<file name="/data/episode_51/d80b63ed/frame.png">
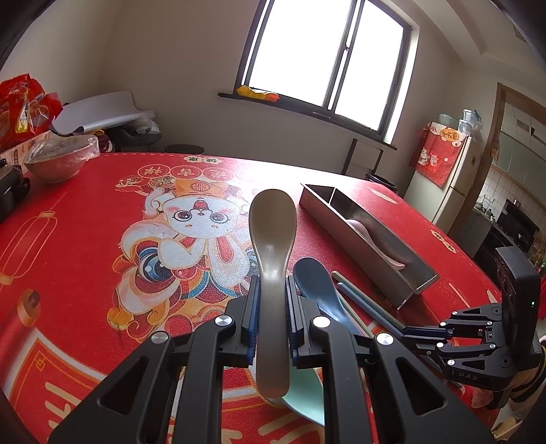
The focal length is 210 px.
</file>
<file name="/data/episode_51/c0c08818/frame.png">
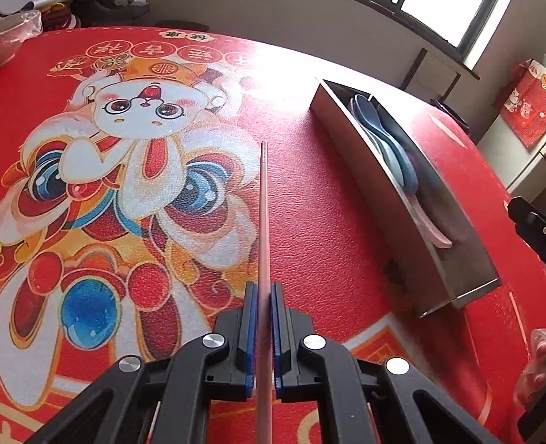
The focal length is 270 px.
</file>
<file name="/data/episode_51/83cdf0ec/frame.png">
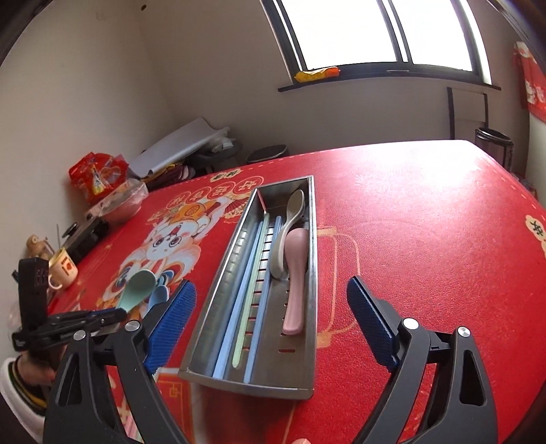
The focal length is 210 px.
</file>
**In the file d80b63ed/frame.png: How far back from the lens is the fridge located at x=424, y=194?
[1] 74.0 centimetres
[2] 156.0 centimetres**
[2]

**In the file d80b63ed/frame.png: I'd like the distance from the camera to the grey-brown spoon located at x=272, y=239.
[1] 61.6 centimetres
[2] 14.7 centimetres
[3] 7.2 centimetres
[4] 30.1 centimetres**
[2]

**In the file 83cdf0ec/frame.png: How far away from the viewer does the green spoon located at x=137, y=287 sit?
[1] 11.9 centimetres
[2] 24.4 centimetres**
[2]

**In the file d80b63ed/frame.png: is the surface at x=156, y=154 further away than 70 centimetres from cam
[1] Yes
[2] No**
[2]

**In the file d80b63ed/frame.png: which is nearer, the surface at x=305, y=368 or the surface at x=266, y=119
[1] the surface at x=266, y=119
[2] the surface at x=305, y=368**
[2]

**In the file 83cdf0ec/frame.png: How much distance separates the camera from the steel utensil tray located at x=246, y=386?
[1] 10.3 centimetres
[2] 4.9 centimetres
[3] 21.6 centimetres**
[1]

